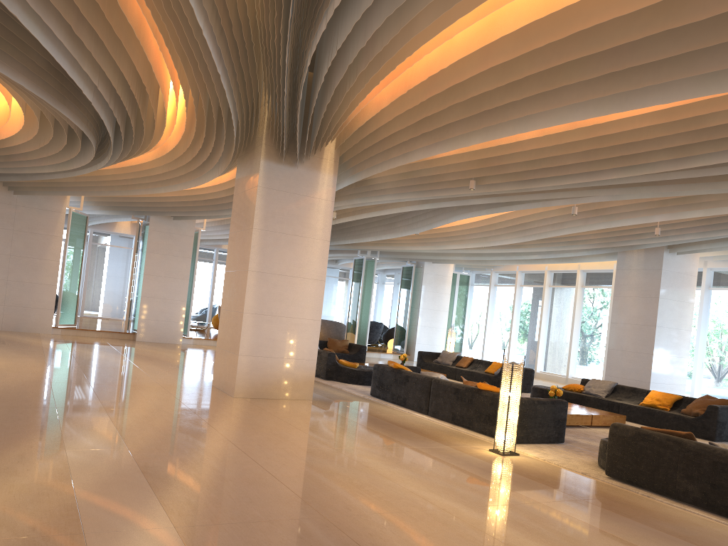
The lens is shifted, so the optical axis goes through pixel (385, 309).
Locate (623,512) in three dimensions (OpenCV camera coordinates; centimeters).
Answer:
(200, 170, 530)

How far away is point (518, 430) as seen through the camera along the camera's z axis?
785 centimetres

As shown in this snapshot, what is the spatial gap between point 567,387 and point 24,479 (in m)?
10.6

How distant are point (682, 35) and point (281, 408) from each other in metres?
6.41

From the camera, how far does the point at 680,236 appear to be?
12070mm

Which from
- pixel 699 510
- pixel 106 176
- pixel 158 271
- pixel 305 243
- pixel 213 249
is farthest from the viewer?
pixel 213 249

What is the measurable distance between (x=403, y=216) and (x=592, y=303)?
731cm

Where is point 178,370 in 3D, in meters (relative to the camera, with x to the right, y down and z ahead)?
(-3.92, 1.14, 11.88)

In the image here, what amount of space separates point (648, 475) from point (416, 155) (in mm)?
4748

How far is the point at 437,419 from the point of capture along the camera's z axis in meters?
9.23

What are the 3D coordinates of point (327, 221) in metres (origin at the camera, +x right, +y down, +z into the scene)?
(-0.91, -1.37, 9.84)

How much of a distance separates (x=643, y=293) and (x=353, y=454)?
10101 mm

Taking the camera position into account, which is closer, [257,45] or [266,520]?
[266,520]

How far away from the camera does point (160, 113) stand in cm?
1072

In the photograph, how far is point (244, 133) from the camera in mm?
9120

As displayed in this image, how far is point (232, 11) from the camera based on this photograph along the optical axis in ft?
17.3

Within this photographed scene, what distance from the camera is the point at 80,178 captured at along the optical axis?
1447 cm

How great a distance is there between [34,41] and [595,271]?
51.7 feet

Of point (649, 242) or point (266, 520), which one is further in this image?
point (649, 242)

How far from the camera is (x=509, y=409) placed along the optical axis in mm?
7398

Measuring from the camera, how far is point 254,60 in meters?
6.98

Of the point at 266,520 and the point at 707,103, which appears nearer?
the point at 266,520

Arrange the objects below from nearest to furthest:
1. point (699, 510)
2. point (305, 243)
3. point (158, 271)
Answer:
point (699, 510)
point (305, 243)
point (158, 271)
